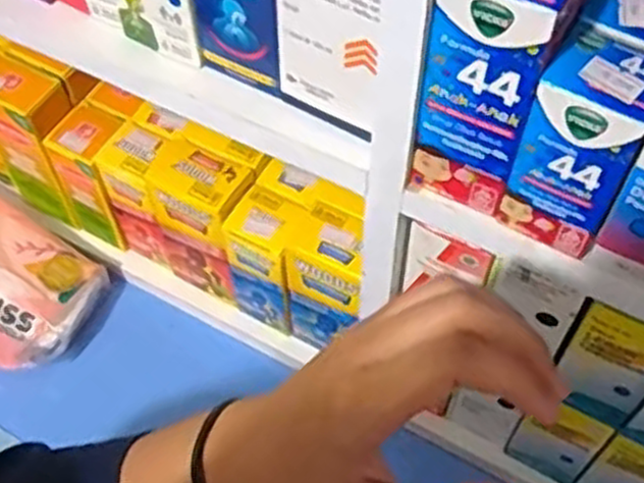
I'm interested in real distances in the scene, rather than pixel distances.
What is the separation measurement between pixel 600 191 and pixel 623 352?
11.3cm

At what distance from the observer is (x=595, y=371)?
426 millimetres

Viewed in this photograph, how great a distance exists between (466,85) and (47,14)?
0.857 ft

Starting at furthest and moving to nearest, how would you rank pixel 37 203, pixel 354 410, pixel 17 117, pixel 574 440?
pixel 37 203 → pixel 17 117 → pixel 574 440 → pixel 354 410

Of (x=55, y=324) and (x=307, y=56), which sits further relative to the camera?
(x=55, y=324)

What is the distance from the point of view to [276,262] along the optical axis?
52.1cm

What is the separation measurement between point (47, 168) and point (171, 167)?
128 mm

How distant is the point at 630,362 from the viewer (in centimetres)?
39.9

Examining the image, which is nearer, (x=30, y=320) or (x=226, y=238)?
(x=226, y=238)

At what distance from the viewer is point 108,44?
1.445ft

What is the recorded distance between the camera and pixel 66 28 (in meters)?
0.45

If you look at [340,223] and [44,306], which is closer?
[340,223]

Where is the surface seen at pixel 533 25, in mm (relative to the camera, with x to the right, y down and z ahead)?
(71, -73, 281)

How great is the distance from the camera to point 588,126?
0.977 ft

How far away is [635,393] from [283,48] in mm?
250

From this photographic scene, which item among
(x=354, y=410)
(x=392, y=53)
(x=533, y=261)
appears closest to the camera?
(x=354, y=410)

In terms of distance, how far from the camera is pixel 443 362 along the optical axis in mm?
257

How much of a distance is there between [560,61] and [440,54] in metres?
0.04

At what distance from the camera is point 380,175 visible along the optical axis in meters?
0.38

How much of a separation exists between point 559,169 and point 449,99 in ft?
0.17

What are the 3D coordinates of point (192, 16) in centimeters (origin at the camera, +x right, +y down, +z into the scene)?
(-6.3, -10.9, 39.5)

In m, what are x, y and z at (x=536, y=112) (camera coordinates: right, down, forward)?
(0.080, -0.048, 0.309)

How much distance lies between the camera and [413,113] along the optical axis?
34.0 cm
